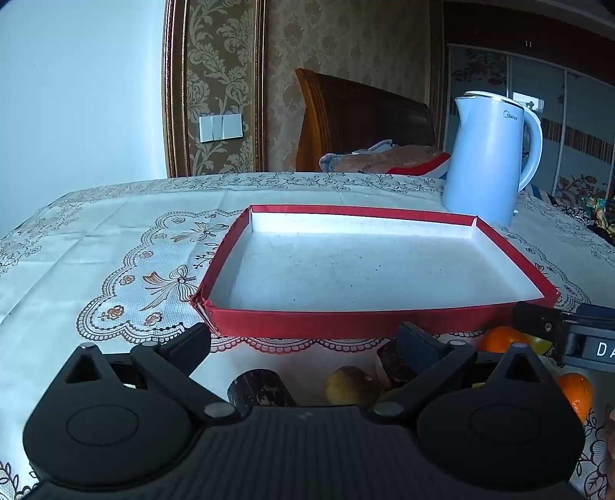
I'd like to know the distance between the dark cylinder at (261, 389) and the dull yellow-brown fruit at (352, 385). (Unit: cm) They're about 5.0 centimeters apart.
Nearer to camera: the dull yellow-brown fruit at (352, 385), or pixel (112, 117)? The dull yellow-brown fruit at (352, 385) sits closer.
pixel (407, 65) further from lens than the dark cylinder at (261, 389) Yep
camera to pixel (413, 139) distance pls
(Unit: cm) Depth: 206.6 centimeters.
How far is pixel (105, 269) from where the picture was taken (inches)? Its depth is about 10.7 inches.
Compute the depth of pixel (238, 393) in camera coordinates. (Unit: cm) Estimated at 13.4 centimeters.
